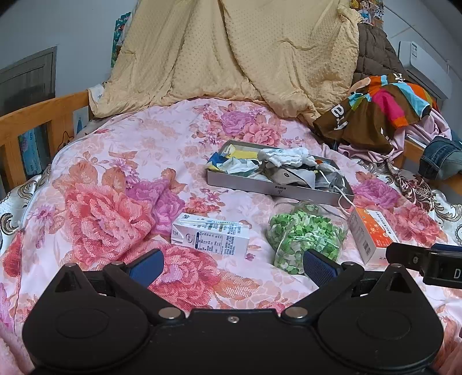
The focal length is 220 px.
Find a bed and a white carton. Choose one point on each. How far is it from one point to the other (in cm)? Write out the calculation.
Bed: pixel (121, 161), depth ≈ 35.4 cm
White carton: pixel (210, 237), depth ≈ 30.1 cm
Gap across the image ≈ 21.1 cm
Depth gap = 35.4 - 30.1 = 5.3 cm
Distance = sqrt(gap across the image^2 + depth gap^2) = sqrt(21.1^2 + 5.3^2) = 21.8 cm
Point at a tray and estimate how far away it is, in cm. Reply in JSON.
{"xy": [277, 189], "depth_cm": 47.6}
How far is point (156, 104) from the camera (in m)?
0.72
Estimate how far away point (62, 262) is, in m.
0.18
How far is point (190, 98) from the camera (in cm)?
77.2
